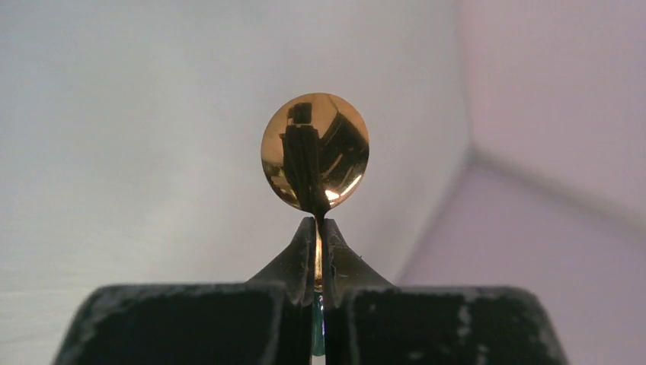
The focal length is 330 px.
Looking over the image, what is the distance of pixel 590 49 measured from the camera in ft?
1.141

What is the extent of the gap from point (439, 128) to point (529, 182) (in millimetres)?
428

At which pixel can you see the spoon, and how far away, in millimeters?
(315, 152), 123 millimeters

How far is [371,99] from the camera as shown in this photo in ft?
1.100

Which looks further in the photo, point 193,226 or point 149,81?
point 193,226

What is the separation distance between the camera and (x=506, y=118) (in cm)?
60.8

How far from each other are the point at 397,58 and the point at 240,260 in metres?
0.253

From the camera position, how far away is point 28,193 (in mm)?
140

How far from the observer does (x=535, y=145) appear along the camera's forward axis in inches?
25.85

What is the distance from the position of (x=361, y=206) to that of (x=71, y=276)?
1.104 ft

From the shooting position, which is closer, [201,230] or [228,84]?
[228,84]

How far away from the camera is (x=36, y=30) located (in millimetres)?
119

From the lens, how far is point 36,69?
123 mm

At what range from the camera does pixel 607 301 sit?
0.732 metres

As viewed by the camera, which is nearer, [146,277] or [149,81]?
[149,81]

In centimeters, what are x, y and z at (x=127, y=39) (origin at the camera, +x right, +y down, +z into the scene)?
(-8.6, -6.4, 14.2)

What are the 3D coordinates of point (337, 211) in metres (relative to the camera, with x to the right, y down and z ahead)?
(0.016, 0.034, 0.398)

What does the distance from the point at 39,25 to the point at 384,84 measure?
0.932 ft
